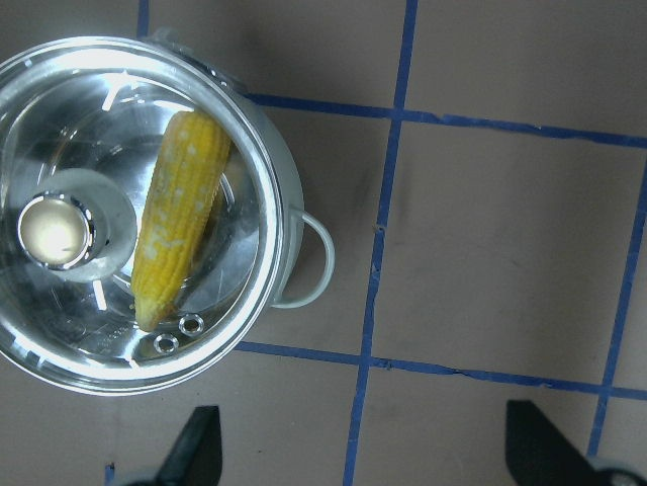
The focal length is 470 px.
- the lid at pixel [91, 103] forward separation from the fingertips along the gripper's pointing direction: 214mm
- claw alignment to the corn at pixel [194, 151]: 110mm left and 109mm up
- offset from gripper axis to the lid at pixel [91, 103]: 193mm left and 146mm up
- the corn camera range: 346mm
